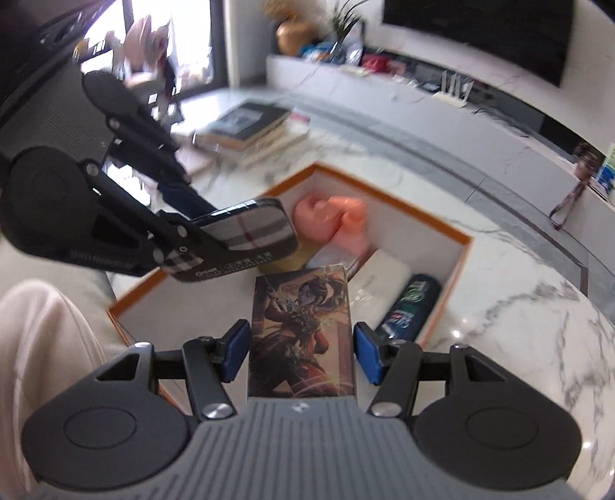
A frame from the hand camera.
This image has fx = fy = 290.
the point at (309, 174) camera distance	35.0 centimeters.
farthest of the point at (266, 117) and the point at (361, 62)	The point at (361, 62).
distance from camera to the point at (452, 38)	114.0 centimeters.
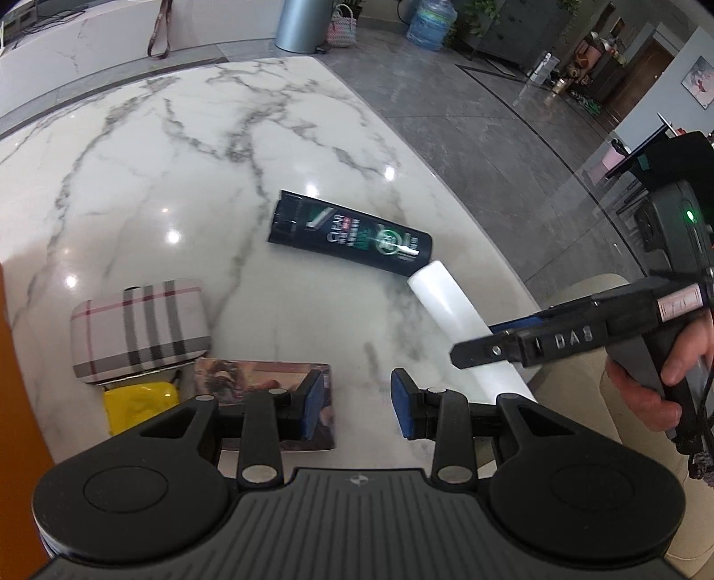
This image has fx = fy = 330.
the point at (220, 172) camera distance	28.6 centimeters.
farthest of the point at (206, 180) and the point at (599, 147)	The point at (599, 147).
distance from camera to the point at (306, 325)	24.5 centimeters.
